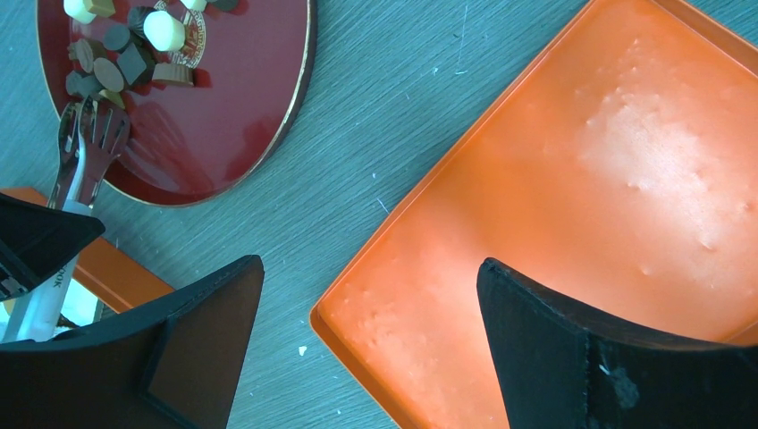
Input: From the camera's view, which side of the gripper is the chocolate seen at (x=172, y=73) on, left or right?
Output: left
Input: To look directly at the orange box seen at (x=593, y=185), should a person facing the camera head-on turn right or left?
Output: left
